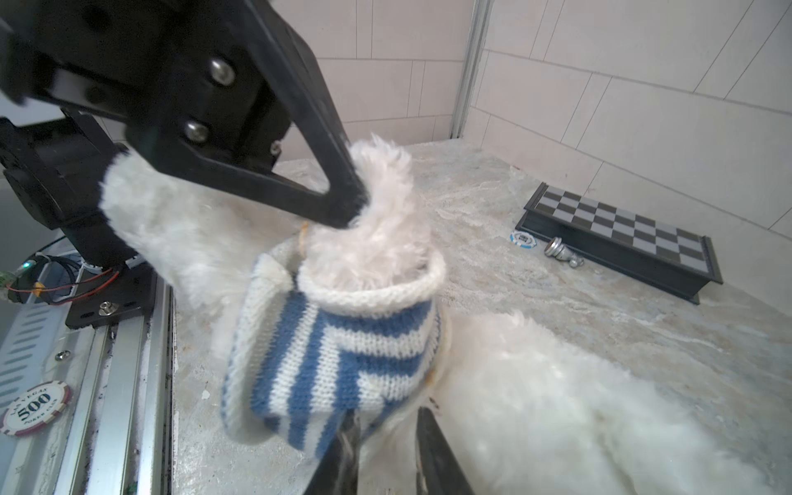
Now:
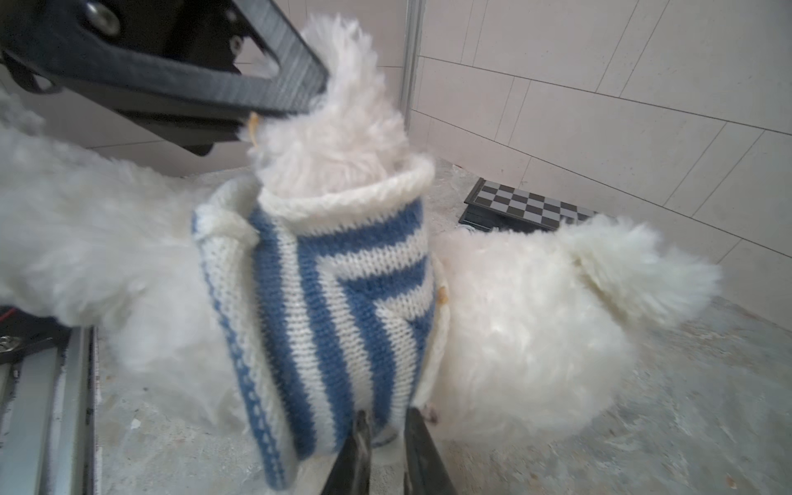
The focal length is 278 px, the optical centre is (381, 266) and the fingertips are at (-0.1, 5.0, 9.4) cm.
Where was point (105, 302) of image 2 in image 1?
[210, 305]
